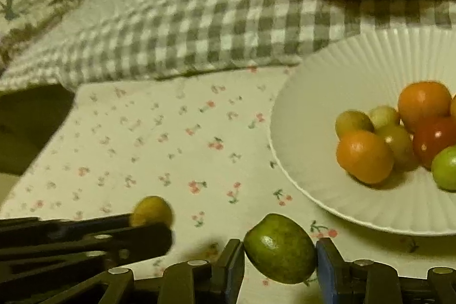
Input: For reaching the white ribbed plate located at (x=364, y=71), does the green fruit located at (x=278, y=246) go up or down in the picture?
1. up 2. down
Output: 1.
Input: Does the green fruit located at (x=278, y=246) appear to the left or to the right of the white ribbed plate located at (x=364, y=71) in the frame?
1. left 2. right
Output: 1.
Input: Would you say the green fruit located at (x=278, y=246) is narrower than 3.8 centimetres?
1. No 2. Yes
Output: 2.
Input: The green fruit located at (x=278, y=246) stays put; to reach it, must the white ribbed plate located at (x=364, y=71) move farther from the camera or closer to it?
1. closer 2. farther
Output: 1.
